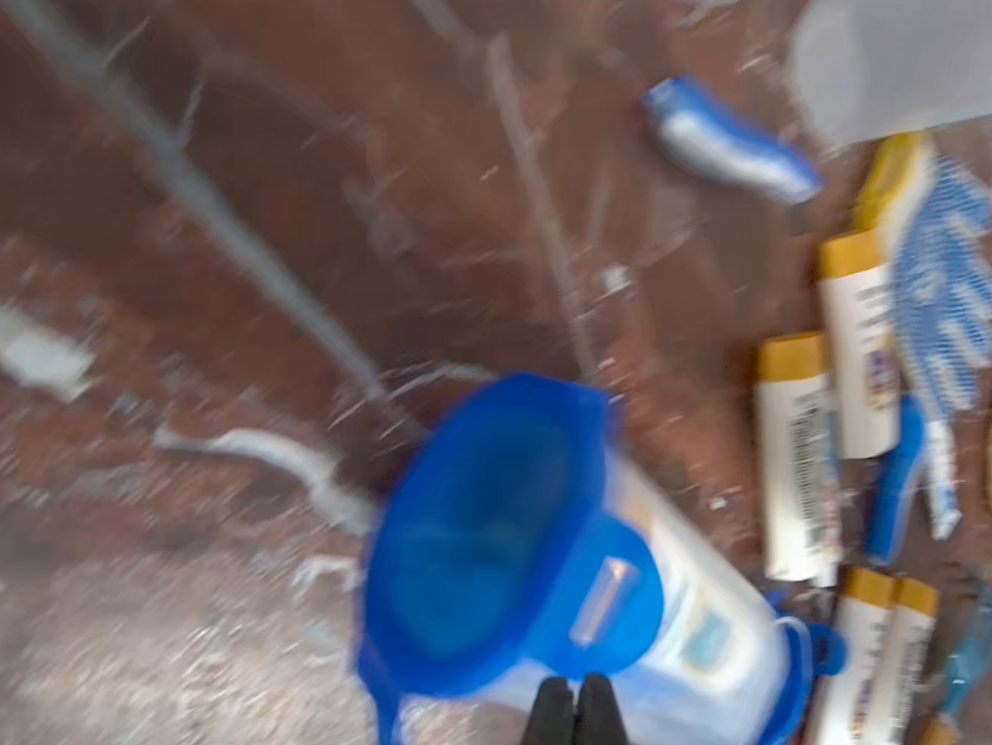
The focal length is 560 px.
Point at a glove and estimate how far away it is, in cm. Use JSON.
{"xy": [950, 294], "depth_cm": 39.2}
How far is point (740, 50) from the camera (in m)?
0.256
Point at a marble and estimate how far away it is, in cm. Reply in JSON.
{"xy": [267, 136], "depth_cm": 15.5}
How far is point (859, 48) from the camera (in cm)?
25.1
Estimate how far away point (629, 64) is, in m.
0.222
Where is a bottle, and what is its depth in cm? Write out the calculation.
Position in the image: (856, 277)
Opposite edges: (850, 234), (868, 457)
Span in pixels = √((868 - 850)² + (457 - 234)²) = 224 px
Real span ≈ 11.9 cm
Depth = focal length · real span / span in pixels = 560 · 11.9 / 224 = 29.8 cm
